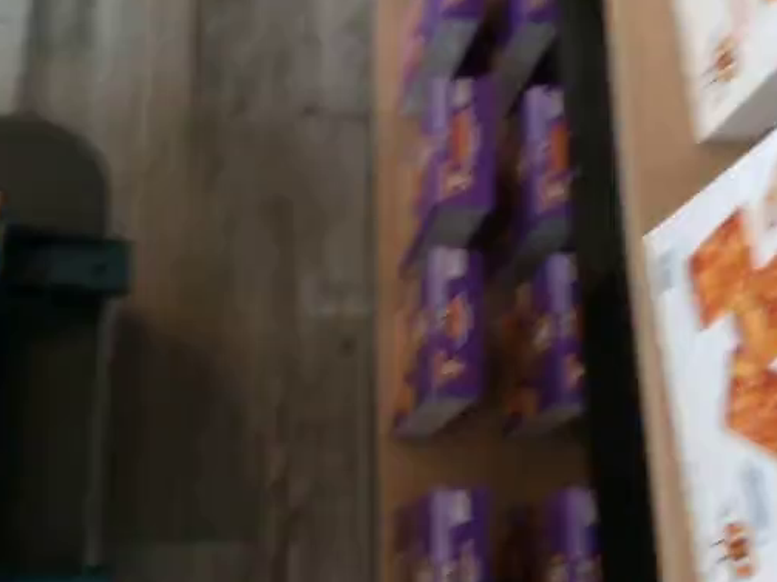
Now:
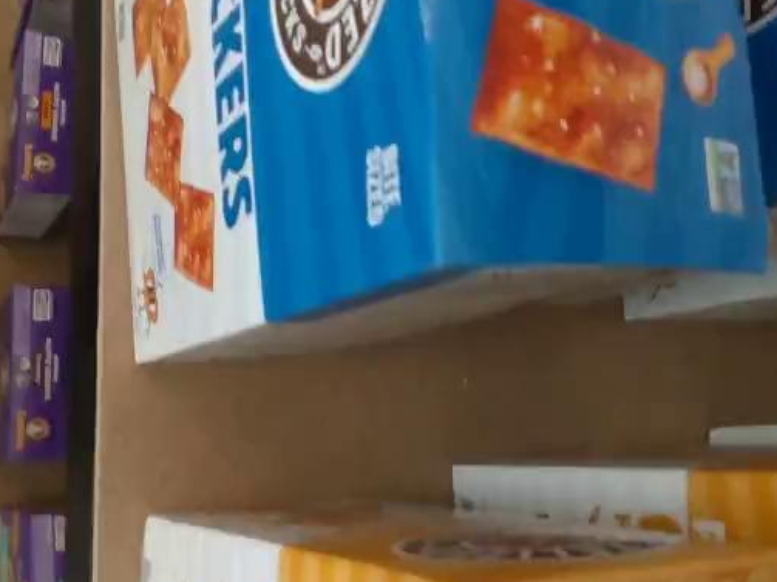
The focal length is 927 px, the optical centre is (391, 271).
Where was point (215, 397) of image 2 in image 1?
out of view
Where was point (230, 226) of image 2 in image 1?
out of view
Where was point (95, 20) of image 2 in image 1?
[615, 269]
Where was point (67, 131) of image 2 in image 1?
[471, 339]
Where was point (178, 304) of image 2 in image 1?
out of view
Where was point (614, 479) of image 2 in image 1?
out of view
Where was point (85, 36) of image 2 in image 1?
[598, 281]
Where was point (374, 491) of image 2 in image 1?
out of view
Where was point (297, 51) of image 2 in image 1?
out of view
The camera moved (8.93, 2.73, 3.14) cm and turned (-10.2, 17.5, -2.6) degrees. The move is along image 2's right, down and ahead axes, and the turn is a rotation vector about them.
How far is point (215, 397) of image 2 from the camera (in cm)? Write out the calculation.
Match in image 1: out of view, so can't triangulate
Estimated depth ≈ 33.5 cm
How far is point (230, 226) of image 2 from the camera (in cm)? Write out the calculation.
Match in image 1: out of view, so can't triangulate
Estimated depth ≈ 22.8 cm
